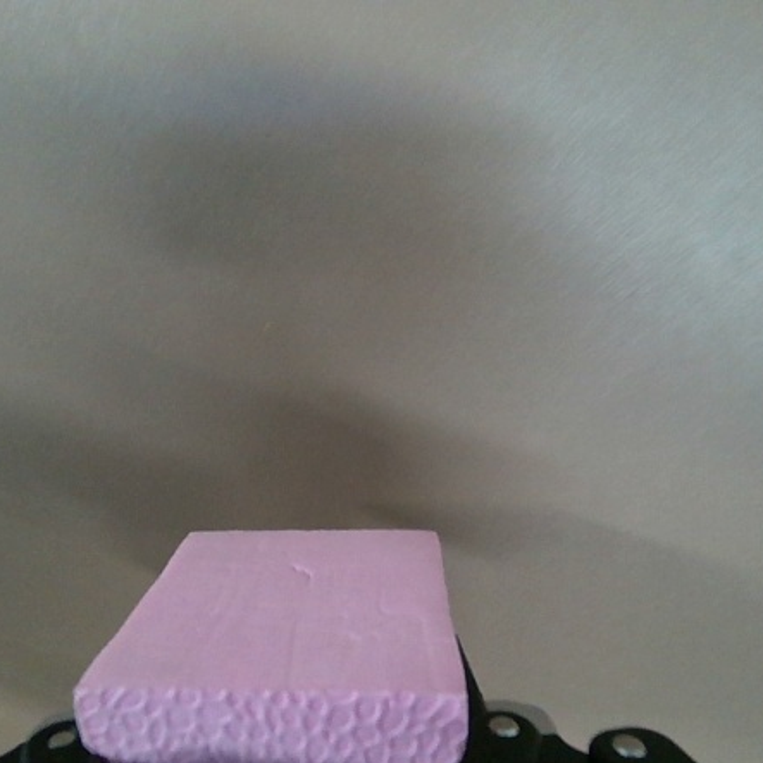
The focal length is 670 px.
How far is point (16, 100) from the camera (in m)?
0.20
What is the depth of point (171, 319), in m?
0.21
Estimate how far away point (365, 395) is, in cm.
20.6
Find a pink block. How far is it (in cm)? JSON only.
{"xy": [281, 684], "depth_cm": 10.0}
